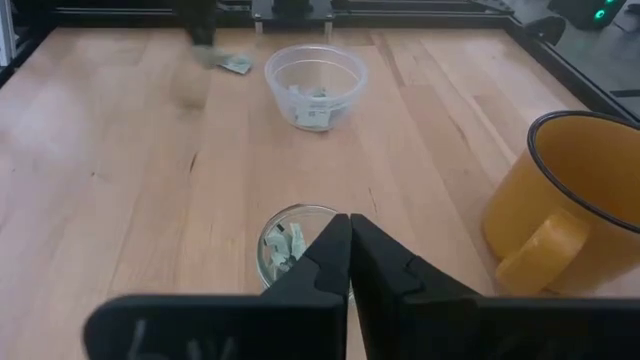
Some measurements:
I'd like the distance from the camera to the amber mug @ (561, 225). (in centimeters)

18.5 centimeters

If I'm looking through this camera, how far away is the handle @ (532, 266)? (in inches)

7.5 inches

